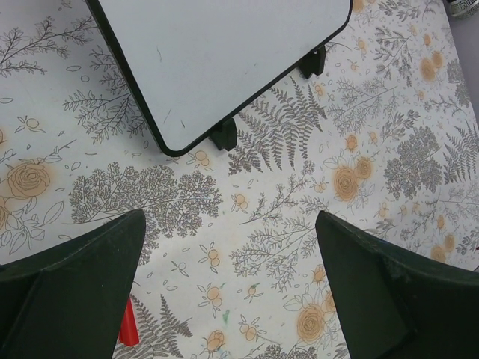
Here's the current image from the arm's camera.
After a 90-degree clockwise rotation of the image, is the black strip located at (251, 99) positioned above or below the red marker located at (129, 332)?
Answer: below
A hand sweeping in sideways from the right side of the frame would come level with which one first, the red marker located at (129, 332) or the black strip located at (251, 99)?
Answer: the black strip
